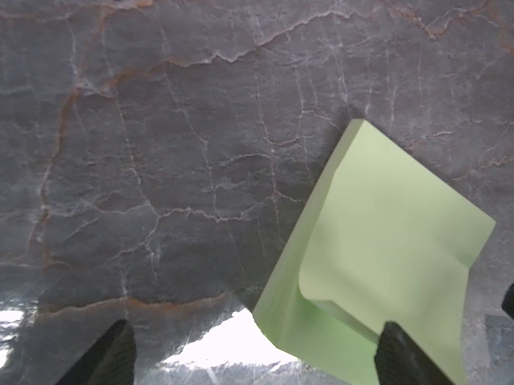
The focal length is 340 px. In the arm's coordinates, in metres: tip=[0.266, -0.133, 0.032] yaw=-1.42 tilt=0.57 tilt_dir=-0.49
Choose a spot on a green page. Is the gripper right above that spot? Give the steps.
Green page: pixel (387, 238)
Where the gripper would land: (227, 305)
Offset right in the picture: about 0.057 m
Offset up in the picture: about 0.019 m
Picture right, in the arm's axes = (cos(yaw), sin(yaw)) = (cos(-1.42), sin(-1.42)) = (0.150, -0.989)
Picture up, in the arm's axes = (-sin(yaw), cos(yaw)) = (0.989, 0.150)
Move = offset right * picture right + offset up * picture up = 0.057 * (0.150, -0.989) + 0.019 * (0.989, 0.150) = (0.027, -0.054) m
New position = tip + move = (0.266, -0.133) + (0.027, -0.054) = (0.293, -0.187) m
Length of the move = sqrt(0.027^2 + (-0.054)^2) = 0.060 m
Lined up (within 0.02 m)? 0.060 >= 0.02, so no
